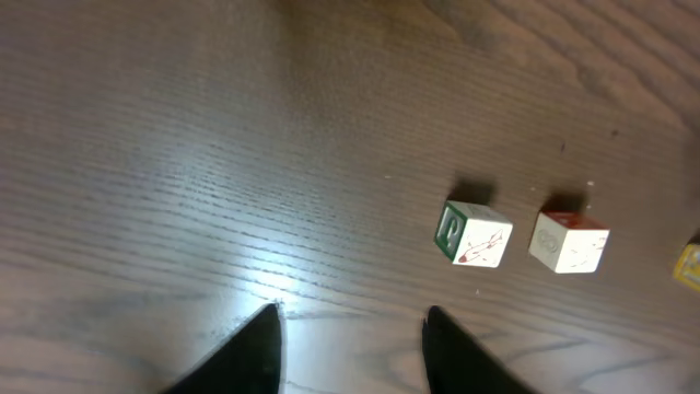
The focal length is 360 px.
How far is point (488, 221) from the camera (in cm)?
20.2
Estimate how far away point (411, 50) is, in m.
0.191
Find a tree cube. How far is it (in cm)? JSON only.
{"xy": [473, 234], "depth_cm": 20.3}
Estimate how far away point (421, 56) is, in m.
0.193
